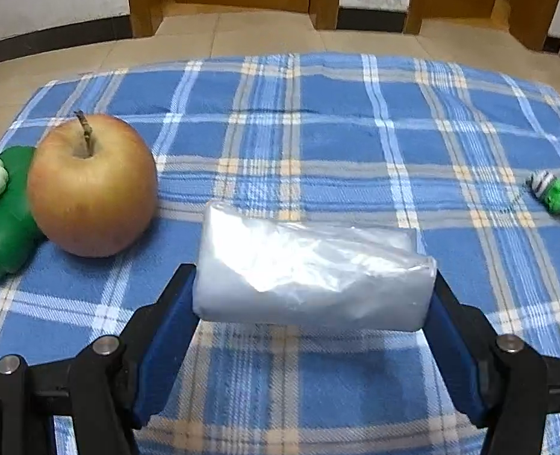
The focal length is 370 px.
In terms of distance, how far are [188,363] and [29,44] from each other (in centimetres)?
204.4

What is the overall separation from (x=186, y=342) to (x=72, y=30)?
1919 millimetres

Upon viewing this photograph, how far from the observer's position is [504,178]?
0.219 meters

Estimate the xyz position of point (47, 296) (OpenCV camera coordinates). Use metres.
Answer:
(-0.121, 0.040, 0.163)

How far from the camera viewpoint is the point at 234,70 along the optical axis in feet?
0.929

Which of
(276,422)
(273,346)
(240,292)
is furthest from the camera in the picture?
(273,346)

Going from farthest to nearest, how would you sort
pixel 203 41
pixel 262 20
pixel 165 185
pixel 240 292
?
pixel 262 20 > pixel 203 41 > pixel 165 185 > pixel 240 292

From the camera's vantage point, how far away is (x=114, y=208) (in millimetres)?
152

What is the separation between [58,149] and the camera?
14.5 centimetres

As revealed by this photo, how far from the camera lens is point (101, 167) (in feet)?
0.485

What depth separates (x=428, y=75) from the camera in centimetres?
28.4

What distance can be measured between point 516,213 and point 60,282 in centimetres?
27.0

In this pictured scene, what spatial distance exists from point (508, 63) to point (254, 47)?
4.274 feet

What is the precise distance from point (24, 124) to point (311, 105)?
24.1 cm

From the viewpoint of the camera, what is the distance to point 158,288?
0.563ft

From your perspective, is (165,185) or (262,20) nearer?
(165,185)

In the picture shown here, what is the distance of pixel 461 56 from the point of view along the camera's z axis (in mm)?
1499

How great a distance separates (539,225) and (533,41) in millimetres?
2260

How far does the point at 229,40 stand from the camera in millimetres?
1497

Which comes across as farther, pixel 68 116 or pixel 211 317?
pixel 68 116

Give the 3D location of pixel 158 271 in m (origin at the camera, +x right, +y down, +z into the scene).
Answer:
(-0.061, 0.023, 0.177)

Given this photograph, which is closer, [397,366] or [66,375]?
[66,375]

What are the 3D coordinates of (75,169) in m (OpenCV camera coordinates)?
(-0.090, -0.022, 0.144)
